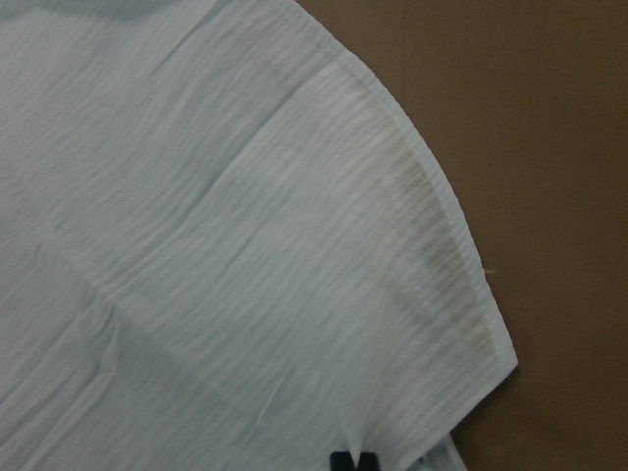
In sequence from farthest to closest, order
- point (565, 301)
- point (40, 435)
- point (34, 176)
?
point (34, 176), point (40, 435), point (565, 301)

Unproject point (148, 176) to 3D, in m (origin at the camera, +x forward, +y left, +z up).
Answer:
(0.215, 0.079, 0.027)

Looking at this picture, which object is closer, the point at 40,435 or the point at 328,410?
the point at 328,410

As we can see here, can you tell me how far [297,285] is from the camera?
0.192 metres

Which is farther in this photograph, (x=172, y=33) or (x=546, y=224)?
(x=172, y=33)

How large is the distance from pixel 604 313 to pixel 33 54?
29.6cm

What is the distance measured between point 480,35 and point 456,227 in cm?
8.8

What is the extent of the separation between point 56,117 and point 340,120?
0.475 feet

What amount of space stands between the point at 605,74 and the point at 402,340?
140 mm

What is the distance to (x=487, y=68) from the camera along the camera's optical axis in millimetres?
198

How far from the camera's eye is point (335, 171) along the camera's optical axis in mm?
200

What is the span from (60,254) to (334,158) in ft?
0.442

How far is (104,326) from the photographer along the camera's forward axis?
200 millimetres

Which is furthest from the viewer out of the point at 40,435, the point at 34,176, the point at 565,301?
the point at 34,176

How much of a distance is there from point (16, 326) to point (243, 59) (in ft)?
0.538

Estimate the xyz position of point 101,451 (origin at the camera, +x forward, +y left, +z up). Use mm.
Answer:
(190, 90, -91)

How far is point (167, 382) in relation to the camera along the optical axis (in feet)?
0.626

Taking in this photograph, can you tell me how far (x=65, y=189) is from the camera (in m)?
0.219

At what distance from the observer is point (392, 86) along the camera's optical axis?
0.670 feet

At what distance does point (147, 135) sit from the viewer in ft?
0.723

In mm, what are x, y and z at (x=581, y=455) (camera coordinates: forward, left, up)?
(162, -96, -80)

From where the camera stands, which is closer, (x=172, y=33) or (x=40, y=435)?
(x=40, y=435)

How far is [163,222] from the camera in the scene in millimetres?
207
